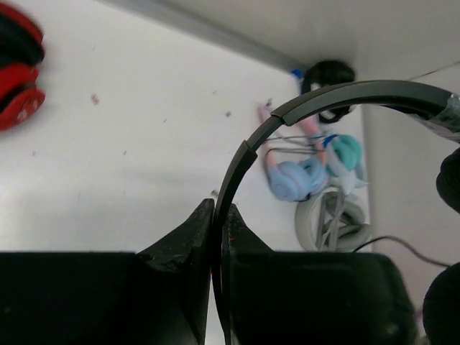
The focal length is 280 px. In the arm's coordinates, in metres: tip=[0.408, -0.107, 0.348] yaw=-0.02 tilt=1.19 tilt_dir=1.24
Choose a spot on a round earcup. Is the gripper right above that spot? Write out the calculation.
Round earcup: pixel (21, 37)
Where the gripper would land: (91, 221)
Offset right in the picture: about -0.110 m
Offset up in the picture: about 0.203 m
Picture right, in the arm's axes = (cos(yaw), sin(yaw)) = (cos(-0.02), sin(-0.02)) = (1.000, -0.020)
Picture up, in the arm's axes = (-sin(yaw), cos(yaw)) = (0.020, 1.000)
Move = offset right * picture right + offset up * picture up = -0.110 * (1.000, -0.020) + 0.203 * (0.020, 1.000) = (-0.106, 0.205) m
Target = tip + move = (0.408, -0.107) + (-0.106, 0.205) = (0.302, 0.098) m
Distance to move = sqrt((-0.106)^2 + 0.205^2) = 0.231 m
Lined up (within 0.02 m)? 0.231 >= 0.02, so no
